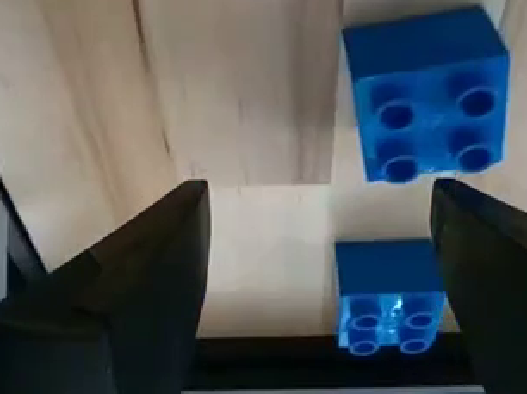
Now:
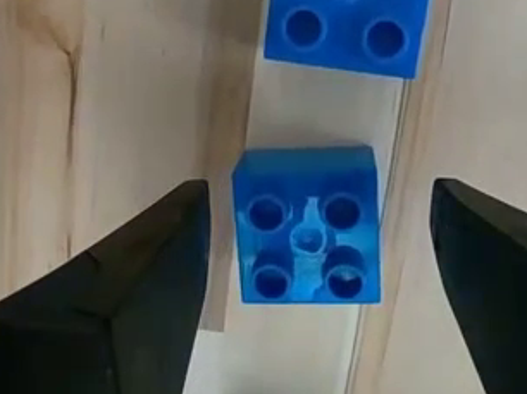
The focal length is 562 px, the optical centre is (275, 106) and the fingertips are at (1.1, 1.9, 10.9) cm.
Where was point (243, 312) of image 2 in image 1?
[349, 167]
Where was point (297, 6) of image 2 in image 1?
out of view
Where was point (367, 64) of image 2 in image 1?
out of view
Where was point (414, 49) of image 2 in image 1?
out of view
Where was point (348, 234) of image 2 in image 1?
[481, 118]
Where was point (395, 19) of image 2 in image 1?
out of view
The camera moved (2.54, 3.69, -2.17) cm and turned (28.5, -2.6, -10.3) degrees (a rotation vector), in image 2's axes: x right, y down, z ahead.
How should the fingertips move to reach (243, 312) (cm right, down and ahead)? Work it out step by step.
Match in image 1: (349, 167)
Lens distortion: small
With the camera's turn undone = (349, 167) rotated by (-28.5, 2.6, 10.3) degrees = (350, 515)
Parallax in y = 515 - 312 = 203 px
Pixels from centre = 515 - 106 = 409 px
Depth = (focal length * move down - pixels from centre * move ahead) / parallax = (562 * 3.69 - 409 * (-2.17)) / 203 = (2073.78 - (-887.53)) / 203 = 2961.31 / 203 = 14.6 cm
Right of the camera = (x - centre x) * depth / focal length = (243 - 275) * 14.6 / 562 = -0.8 cm
Down from the camera = (y - centre y) * depth / focal length = (312 - 106) * 14.6 / 562 = 5.4 cm
From the fingertips = (right, down, depth) - fingertips = (-0.8, 5.4, 14.6) - (1.1, 1.9, 10.9) = (-1.9, 3.5, 3.7) cm
Between the fingers? no
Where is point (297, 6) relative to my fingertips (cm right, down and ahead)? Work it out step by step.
Match in image 1: out of view, so can't triangulate
Estimated depth: about 11.0 cm
Right of the camera = (x - centre x) * depth / focal length = (297 - 275) * 11.0 / 562 = 0.4 cm
Down from the camera = (y - centre y) * depth / focal length = (6 - 106) * 11.0 / 562 = -2.0 cm
From the fingertips = (right, down, depth) - fingertips = (0.4, -2.0, 11.0) - (1.1, 1.9, 10.9) = (-0.7, -3.9, 0.1) cm
Between the fingers? no
